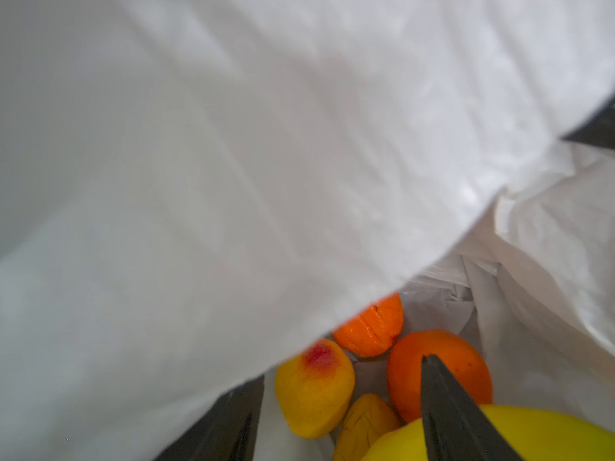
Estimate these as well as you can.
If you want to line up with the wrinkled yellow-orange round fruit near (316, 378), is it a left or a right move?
left
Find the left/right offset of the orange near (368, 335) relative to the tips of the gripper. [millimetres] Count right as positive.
25
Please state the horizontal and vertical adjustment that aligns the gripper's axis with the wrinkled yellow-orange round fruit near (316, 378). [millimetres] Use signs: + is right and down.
(-15, 107)
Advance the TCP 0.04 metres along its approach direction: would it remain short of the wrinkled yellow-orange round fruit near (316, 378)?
yes
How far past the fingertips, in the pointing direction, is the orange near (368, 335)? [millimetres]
91
